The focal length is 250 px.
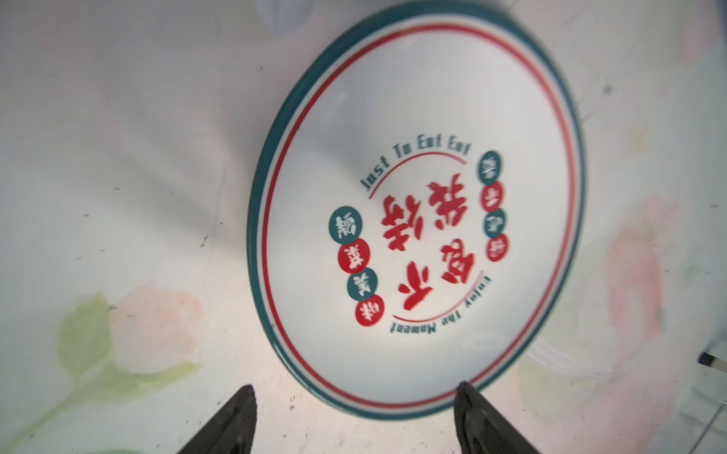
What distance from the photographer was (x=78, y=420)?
12.3 cm

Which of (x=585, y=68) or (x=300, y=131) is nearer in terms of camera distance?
(x=300, y=131)

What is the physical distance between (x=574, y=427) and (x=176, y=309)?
398mm

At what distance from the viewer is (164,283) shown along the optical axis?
122 mm

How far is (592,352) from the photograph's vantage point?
0.841 feet

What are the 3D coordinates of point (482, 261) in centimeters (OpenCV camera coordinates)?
(8.6, 1.2, 17.2)

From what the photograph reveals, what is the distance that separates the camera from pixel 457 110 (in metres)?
0.14

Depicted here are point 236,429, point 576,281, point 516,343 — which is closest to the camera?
point 236,429

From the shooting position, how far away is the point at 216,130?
0.377ft

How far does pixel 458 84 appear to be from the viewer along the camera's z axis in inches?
5.32

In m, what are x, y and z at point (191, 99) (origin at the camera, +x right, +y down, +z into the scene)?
(-0.070, -0.058, 0.110)

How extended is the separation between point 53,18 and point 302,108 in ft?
0.29

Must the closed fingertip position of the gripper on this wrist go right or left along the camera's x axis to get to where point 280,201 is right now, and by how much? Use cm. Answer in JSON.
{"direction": "left", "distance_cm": 3.4}

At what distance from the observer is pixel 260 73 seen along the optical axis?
0.379 feet

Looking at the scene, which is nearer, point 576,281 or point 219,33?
point 219,33

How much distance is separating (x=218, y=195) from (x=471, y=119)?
14.0 cm

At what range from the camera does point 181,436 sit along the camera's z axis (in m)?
0.14

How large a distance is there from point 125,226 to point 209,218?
0.108 ft

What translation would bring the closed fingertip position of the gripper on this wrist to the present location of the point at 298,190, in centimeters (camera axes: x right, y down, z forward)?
(-2.7, -7.3, 2.3)

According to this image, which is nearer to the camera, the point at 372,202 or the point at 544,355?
the point at 372,202

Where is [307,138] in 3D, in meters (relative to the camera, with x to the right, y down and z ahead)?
(-0.022, -0.044, 0.115)

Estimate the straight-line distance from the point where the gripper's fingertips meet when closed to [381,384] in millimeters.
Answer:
66

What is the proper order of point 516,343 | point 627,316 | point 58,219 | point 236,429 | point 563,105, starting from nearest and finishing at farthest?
1. point 236,429
2. point 58,219
3. point 563,105
4. point 516,343
5. point 627,316

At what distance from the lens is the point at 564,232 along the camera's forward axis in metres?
0.18

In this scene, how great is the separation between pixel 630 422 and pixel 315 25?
0.52 m

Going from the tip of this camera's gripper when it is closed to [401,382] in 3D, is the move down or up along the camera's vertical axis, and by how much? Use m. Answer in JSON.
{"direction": "down", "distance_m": 0.031}

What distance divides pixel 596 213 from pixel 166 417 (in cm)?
32.9
